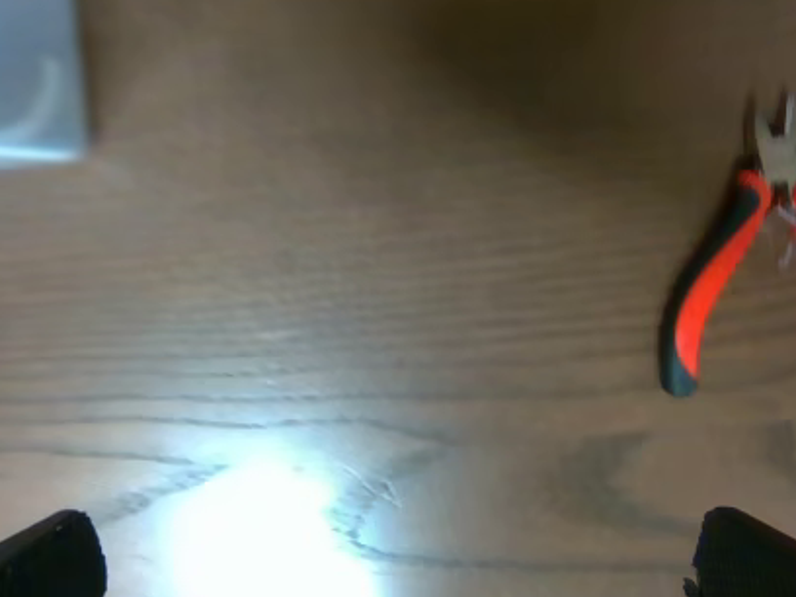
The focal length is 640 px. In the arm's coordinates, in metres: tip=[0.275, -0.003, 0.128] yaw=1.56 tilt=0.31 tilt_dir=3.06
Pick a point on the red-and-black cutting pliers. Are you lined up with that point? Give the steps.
Red-and-black cutting pliers: pixel (775, 186)
Going straight down, the gripper lands at: (379, 378)
Offset right in the image ≈ 0.138 m
Offset up in the image ≈ 0.069 m
Image right, in the arm's axes = (cos(yaw), sin(yaw)) = (cos(1.56), sin(1.56)) = (0.011, 1.000)
Image up, in the arm's axes = (-sin(yaw), cos(yaw)) = (-1.000, 0.011)
Move = offset right × image right + offset up × image up = 0.138 × (0.011, 1.000) + 0.069 × (-1.000, 0.011) = (-0.067, 0.139) m
Target = tip + move = (0.275, -0.003) + (-0.067, 0.139) = (0.208, 0.136) m
Distance to move = √((-0.067)² + 0.139²) = 0.154 m
Lined up (within 0.02 m)? 0.154 ≥ 0.02, so no
